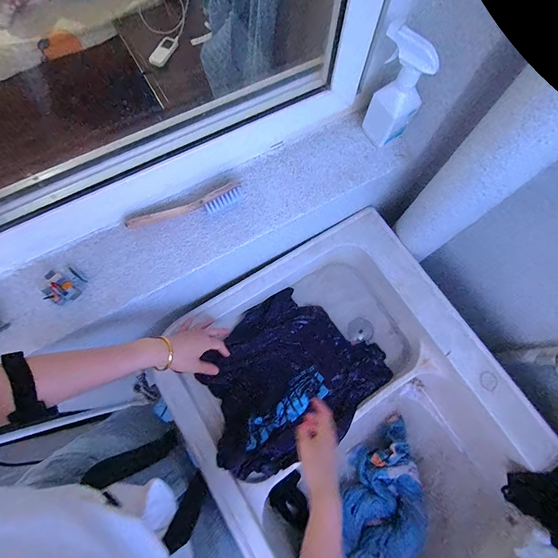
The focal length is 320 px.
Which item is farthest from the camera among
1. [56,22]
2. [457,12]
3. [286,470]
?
[56,22]

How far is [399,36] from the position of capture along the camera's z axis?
451 mm

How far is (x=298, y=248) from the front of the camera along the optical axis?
711 mm

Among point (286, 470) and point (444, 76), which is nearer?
point (444, 76)

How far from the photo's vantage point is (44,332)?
504mm

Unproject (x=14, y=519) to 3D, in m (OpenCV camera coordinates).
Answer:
(-0.191, 0.174, 0.229)

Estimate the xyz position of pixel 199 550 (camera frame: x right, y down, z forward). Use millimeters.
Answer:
(-129, 444, 519)

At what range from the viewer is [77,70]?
1.283m

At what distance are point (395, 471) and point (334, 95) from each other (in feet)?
2.589

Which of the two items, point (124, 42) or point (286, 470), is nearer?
point (286, 470)

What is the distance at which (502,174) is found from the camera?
1.443 ft

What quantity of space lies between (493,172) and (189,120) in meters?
0.458

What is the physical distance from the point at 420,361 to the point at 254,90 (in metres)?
0.631

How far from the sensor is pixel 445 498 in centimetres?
75.8

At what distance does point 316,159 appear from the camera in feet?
2.041

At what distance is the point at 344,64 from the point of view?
502 mm

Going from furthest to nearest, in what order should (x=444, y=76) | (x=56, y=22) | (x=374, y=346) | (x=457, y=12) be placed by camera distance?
(x=56, y=22)
(x=374, y=346)
(x=444, y=76)
(x=457, y=12)

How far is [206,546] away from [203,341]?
1.094 ft

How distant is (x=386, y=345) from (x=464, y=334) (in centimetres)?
16.4

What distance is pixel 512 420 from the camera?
59.5cm

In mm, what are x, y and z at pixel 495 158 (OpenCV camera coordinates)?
(294, -164, 430)

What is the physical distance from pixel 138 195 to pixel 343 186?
0.364 metres

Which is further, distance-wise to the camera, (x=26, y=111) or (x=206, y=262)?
(x=26, y=111)
